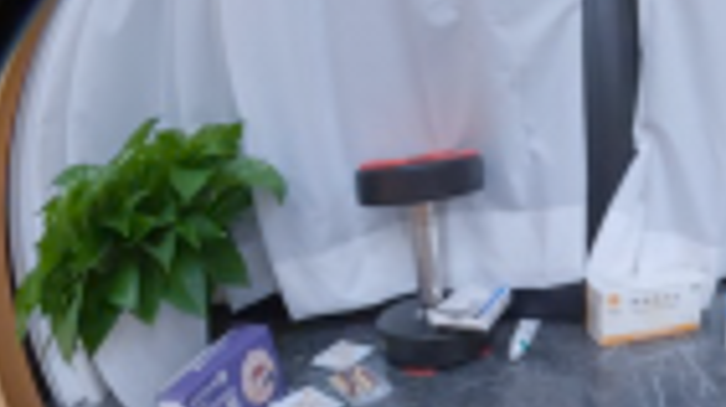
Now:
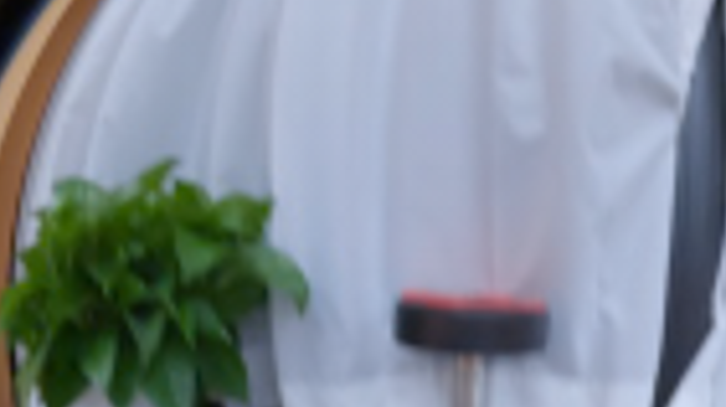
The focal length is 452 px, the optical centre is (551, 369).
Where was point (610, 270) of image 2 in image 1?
[533, 116]
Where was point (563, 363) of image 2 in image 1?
[504, 198]
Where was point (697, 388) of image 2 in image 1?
[627, 208]
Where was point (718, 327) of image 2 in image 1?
[640, 155]
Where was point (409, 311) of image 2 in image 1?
[366, 179]
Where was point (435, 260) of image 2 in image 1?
[384, 134]
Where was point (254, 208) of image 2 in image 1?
[228, 132]
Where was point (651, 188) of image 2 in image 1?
[561, 45]
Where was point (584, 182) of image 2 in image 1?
[496, 51]
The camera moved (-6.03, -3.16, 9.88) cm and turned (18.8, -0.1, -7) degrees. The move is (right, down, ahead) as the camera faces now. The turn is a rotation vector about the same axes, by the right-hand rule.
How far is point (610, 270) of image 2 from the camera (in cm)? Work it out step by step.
Match in image 1: (533, 116)
Lens distortion: too large to triangulate
Depth ≈ 50.2 cm
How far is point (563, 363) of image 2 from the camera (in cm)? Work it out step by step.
Match in image 1: (504, 198)
Lens distortion: too large to triangulate
Depth ≈ 53.4 cm
